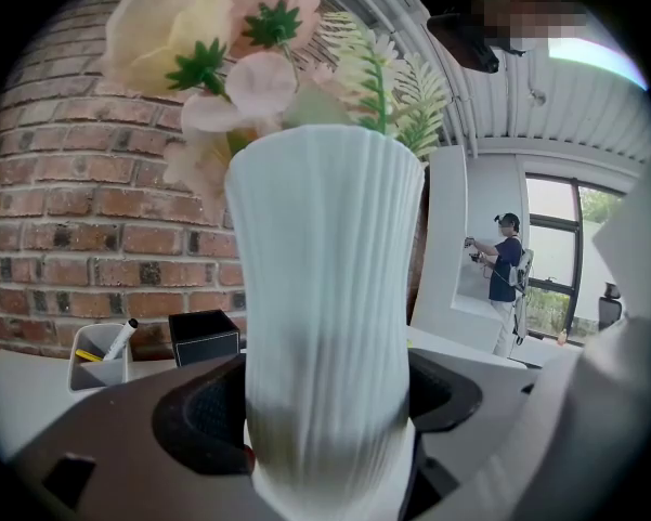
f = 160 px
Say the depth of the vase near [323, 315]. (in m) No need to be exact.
Maybe 0.05 meters.

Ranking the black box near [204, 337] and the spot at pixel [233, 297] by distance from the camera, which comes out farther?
The spot at pixel [233, 297] is further.

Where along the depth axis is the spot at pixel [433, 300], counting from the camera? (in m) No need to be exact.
Maybe 0.97 meters.

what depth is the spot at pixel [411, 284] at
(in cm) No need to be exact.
The camera is 109 centimeters from the spot at pixel [411, 284].

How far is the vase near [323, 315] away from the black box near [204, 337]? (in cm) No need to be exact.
Looks like 20 centimeters.

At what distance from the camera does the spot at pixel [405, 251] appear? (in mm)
The camera is 64 millimeters from the spot at pixel [405, 251].

